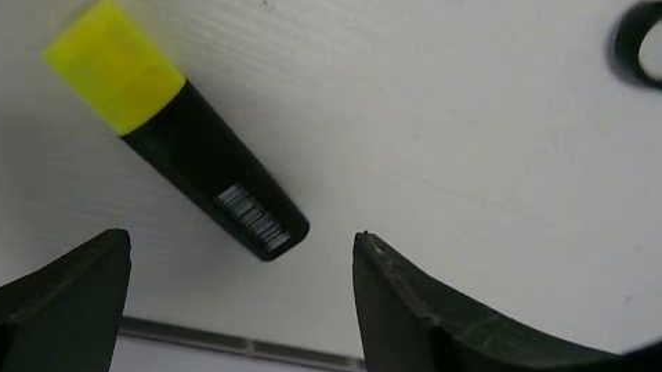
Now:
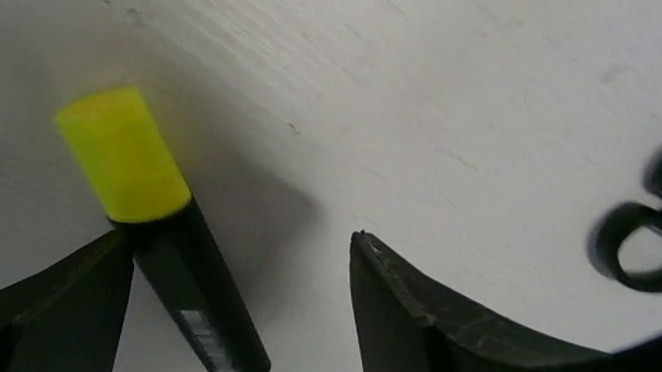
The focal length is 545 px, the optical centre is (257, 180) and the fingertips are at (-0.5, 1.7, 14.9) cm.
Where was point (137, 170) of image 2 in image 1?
[125, 73]
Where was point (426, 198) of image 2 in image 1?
[420, 44]
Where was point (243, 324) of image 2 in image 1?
[270, 187]
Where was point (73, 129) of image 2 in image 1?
[60, 56]
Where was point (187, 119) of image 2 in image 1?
[163, 15]
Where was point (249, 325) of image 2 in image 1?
[275, 187]
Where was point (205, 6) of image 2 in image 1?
out of view
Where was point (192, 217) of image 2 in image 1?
[191, 96]
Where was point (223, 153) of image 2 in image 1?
[206, 38]
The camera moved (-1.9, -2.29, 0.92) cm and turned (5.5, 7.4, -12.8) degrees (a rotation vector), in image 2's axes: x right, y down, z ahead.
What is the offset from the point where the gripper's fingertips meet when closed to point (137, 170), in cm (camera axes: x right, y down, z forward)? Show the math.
In image 1: (125, 73)
Lens distortion: small
Corrected for the turn = (125, 73) rotated by (-5.5, -7.4, 12.8) degrees = (73, 88)
Shift in y = 88 - 170 = -82 px
Pixels from centre = 88 - 180 = -92 px
Depth = (focal length * move down - pixels from centre * move ahead) / shift = (545 * (-2.29) - (-92) * 0.92) / (-82) = (-1248.05 - (-84.64)) / (-82) = -1163.41 / (-82) = 14.2 cm
Right of the camera = (x - centre x) * depth / focal length = (137 - 257) * 14.2 / 545 = -3.1 cm
Down from the camera = (y - centre y) * depth / focal length = (170 - 180) * 14.2 / 545 = -0.3 cm
From the fingertips = (right, down, depth) - fingertips = (-3.1, -0.3, 14.2) - (-0.5, 1.7, 14.9) = (-2.6, -2.0, -0.7) cm
Is that point where the fingertips would close? maybe
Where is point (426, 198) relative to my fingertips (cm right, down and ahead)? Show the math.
In image 1: (420, 44)
Lens distortion: small
Corrected for the turn = (420, 44) rotated by (-5.5, -7.4, 12.8) degrees = (363, 131)
Shift in y = 131 - 198 = -67 px
Pixels from centre = 131 - 180 = -49 px
Depth = (focal length * move down - pixels from centre * move ahead) / shift = (545 * (-2.29) - (-49) * 0.92) / (-67) = (-1248.05 - (-45.08)) / (-67) = -1202.97 / (-67) = 18.0 cm
Right of the camera = (x - centre x) * depth / focal length = (426 - 257) * 18.0 / 545 = 5.6 cm
Down from the camera = (y - centre y) * depth / focal length = (198 - 180) * 18.0 / 545 = 0.6 cm
From the fingertips = (right, down, depth) - fingertips = (5.6, 0.6, 18.0) - (-0.5, 1.7, 14.9) = (6.1, -1.1, 3.1) cm
Is that point where the fingertips would close? no
